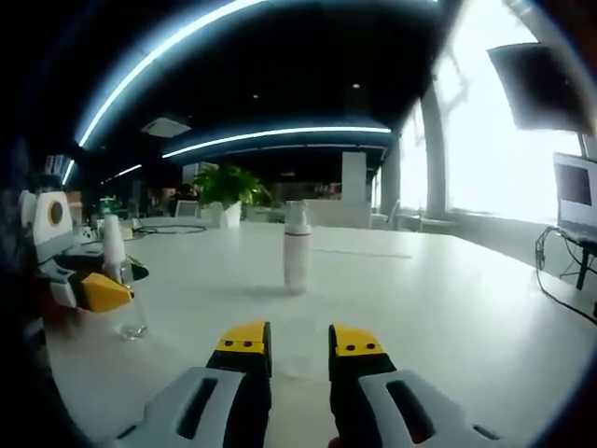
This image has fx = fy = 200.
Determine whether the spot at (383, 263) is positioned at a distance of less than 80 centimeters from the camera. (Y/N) Y
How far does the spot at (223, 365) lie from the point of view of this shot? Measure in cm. Somewhere near 6.0 centimeters.
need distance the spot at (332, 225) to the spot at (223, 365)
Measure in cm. About 121.6 centimeters, straight-line.
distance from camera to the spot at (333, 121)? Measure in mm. 3446 millimeters from the camera.
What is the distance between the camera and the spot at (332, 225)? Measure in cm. Estimated at 125.8 centimeters.
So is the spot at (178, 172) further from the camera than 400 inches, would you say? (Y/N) N
